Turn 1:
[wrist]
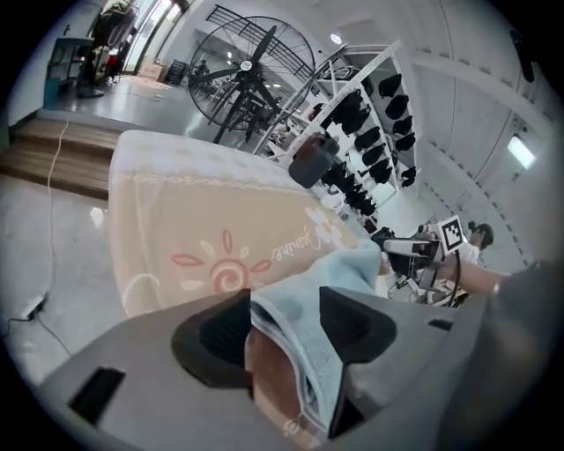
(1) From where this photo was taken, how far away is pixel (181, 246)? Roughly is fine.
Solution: approximately 12 cm
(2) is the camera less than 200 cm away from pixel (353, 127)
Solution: yes
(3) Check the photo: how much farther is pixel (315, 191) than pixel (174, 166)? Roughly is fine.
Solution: approximately 46 cm
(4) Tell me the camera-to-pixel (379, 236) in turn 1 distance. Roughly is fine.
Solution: approximately 149 cm
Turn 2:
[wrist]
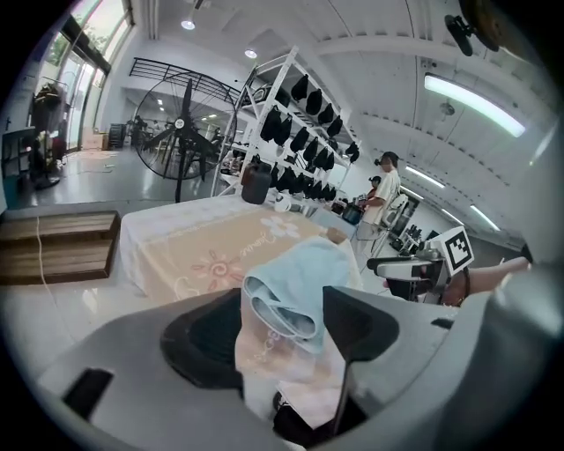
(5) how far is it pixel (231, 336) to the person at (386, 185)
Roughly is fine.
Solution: approximately 169 cm
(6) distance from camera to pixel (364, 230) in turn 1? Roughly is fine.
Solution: approximately 158 cm
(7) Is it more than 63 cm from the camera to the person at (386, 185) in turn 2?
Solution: yes
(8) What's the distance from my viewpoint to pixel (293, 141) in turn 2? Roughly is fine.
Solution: approximately 115 cm
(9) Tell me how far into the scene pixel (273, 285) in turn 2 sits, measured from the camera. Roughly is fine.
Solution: approximately 22 cm
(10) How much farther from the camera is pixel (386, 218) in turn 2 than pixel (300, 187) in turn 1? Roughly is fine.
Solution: 80 cm
